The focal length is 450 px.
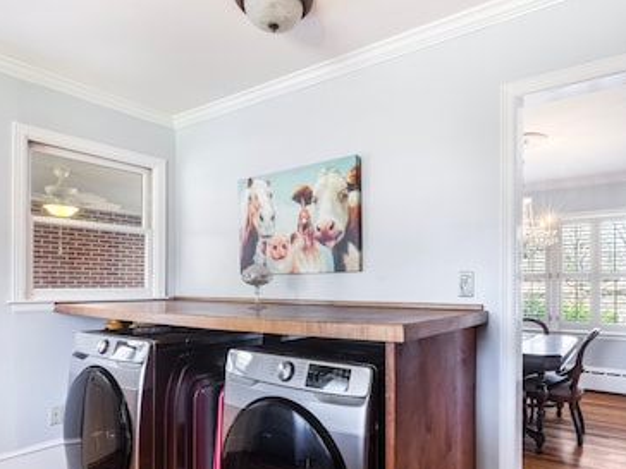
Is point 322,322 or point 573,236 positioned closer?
point 322,322

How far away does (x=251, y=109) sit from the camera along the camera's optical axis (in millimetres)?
2954

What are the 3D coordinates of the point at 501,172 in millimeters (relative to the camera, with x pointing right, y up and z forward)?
(809, 254, 1879)

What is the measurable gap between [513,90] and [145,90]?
2.18 meters

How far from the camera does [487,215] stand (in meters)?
1.91

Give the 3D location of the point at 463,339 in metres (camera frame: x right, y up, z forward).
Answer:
(0.62, -0.43, 1.73)

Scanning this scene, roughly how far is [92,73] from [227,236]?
3.88 feet

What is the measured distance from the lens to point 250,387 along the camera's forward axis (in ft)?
5.11

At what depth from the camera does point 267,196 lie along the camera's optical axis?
277 cm

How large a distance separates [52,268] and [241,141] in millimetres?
1381

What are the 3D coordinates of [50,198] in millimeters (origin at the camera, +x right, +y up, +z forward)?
(-1563, 193, 2864)

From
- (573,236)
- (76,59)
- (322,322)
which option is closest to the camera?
(322,322)

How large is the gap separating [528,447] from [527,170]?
9.58 ft

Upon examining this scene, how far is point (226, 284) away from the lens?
2.99 meters

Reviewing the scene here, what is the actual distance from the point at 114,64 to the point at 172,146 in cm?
84

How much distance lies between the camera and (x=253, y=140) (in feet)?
9.60

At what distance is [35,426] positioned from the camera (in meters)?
2.57

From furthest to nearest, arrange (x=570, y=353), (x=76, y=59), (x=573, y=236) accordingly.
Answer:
(x=573, y=236)
(x=570, y=353)
(x=76, y=59)

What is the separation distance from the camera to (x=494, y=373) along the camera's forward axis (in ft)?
5.92

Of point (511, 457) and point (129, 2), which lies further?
point (129, 2)

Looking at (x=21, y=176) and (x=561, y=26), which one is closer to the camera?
(x=561, y=26)

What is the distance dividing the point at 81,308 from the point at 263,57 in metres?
1.64

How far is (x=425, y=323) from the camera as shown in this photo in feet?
4.44
